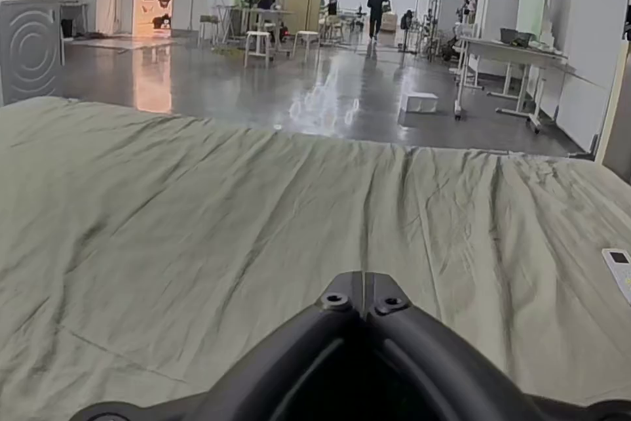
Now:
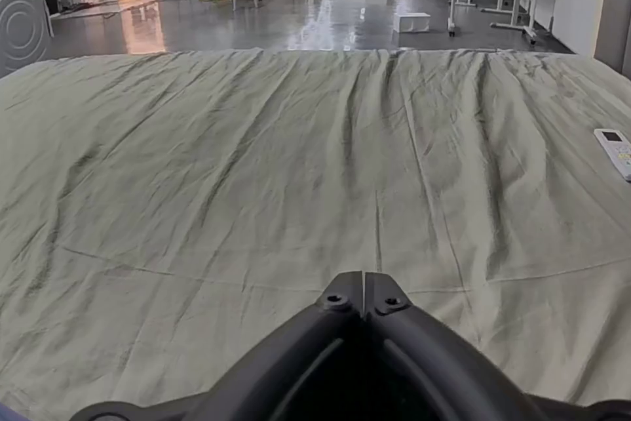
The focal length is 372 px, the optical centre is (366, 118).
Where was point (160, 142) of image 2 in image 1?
[172, 227]
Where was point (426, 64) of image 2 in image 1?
[441, 166]
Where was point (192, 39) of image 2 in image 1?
[199, 89]
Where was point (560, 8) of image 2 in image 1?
[566, 98]
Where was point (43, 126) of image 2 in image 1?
[49, 179]
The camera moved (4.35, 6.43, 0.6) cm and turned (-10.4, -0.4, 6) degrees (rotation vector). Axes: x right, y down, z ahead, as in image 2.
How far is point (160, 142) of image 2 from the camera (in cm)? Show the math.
In image 1: (172, 227)
Lens distortion: too large to triangulate
Depth by eye ≈ 52.4 cm
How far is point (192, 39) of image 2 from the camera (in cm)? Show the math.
In image 1: (199, 89)
Lens distortion: too large to triangulate
Depth by eye ≈ 334.1 cm
